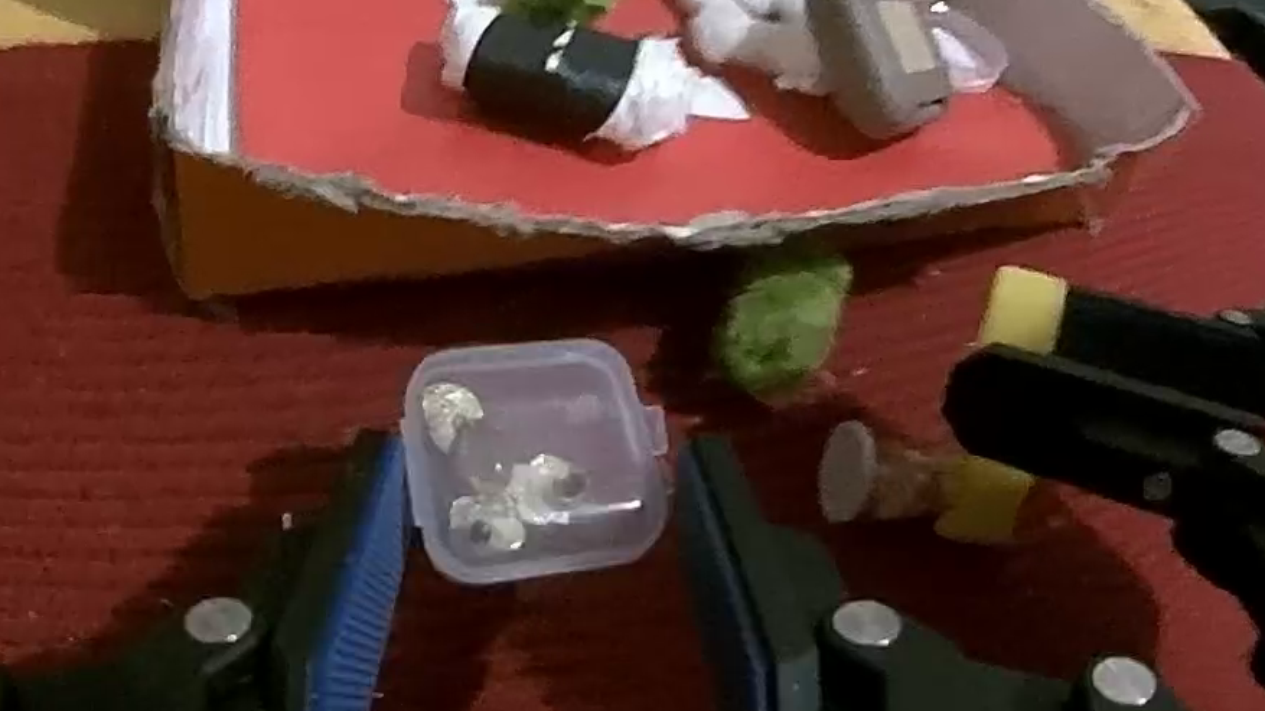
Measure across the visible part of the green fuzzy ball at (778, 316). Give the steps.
Real size ≈ 2.5 cm
Edges: (729, 293), (836, 344)
Size in pixels = √((836 - 729)² + (344 - 293)²) = 119 px
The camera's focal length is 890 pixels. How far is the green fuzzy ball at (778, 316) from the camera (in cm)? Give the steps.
Depth = focal length · real size / size in pixels = 890 · 2.5 / 119 = 18.7 cm
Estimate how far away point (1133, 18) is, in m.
0.397
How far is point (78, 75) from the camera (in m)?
0.206
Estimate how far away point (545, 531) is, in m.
0.113
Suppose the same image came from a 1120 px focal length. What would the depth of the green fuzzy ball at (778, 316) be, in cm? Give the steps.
Depth = focal length · real size / size in pixels = 1120 · 2.5 / 119 = 23.5 cm
